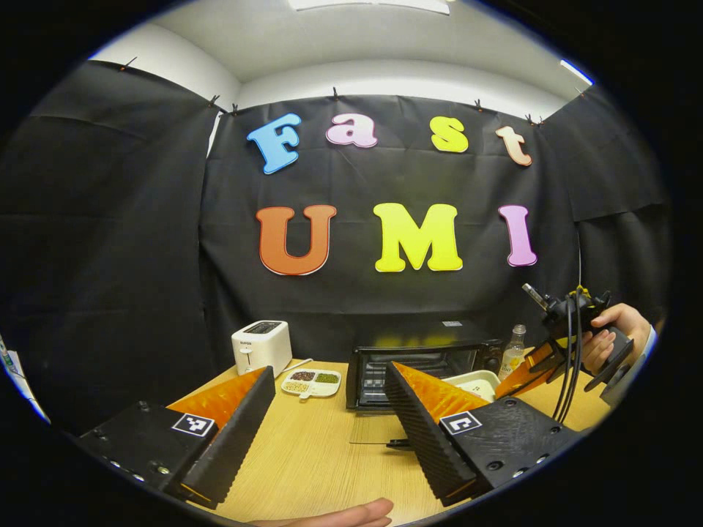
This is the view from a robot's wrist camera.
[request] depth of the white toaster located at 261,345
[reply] That's 53 centimeters.
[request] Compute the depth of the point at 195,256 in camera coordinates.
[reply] The depth is 77 centimeters.
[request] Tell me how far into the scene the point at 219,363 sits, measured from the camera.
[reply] 82 centimeters or so.
